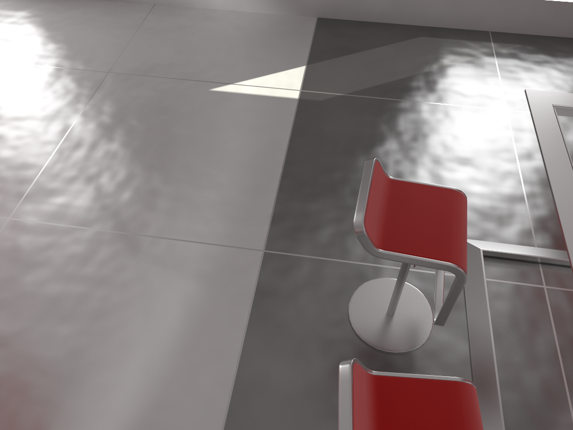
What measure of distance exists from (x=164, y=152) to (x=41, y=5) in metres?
2.46

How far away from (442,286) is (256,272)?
0.95m

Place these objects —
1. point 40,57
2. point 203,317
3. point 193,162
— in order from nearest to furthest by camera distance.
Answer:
point 203,317 → point 193,162 → point 40,57

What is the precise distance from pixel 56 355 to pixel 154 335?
1.48 feet

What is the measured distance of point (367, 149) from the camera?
10.8 feet

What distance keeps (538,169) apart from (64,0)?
14.1 feet

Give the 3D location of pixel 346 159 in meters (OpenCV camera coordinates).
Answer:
(0.39, -0.36, 3.21)

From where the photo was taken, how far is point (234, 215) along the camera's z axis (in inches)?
114

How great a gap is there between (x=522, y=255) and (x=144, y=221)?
210 cm

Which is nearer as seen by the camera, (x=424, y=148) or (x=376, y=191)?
(x=376, y=191)

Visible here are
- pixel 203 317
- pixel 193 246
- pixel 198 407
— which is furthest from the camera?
pixel 193 246

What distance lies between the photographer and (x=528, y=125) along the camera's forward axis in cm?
344

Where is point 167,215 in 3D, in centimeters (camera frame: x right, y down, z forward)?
(-69, 0, 290)

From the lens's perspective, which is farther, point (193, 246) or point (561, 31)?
point (561, 31)

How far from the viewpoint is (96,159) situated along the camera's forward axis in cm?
321

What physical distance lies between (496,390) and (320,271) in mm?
992

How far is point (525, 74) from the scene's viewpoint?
3.85 metres

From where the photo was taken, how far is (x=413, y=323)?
2.43m

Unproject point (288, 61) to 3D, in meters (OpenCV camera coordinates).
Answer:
(0.02, -1.22, 3.95)

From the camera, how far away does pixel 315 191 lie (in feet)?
9.92

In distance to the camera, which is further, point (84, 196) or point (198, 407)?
point (84, 196)

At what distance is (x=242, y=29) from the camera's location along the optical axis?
14.0ft

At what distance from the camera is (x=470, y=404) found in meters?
1.46
